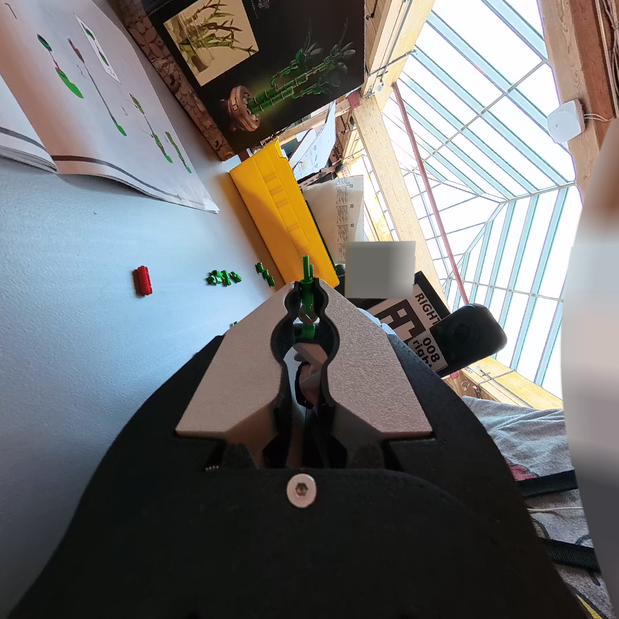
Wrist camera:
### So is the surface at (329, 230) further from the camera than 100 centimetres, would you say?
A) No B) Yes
A) No

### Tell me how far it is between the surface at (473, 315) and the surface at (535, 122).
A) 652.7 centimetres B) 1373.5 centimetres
A) 652.7 centimetres

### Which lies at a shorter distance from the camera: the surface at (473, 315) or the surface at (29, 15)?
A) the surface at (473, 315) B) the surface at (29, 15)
B) the surface at (29, 15)

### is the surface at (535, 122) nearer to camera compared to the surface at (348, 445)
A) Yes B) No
B) No

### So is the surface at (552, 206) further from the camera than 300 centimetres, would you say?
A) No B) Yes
B) Yes

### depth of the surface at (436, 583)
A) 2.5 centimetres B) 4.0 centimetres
B) 4.0 centimetres

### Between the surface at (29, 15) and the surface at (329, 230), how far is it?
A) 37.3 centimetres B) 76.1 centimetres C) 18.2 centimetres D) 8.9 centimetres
B) 76.1 centimetres

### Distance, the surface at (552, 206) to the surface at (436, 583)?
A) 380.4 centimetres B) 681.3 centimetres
B) 681.3 centimetres

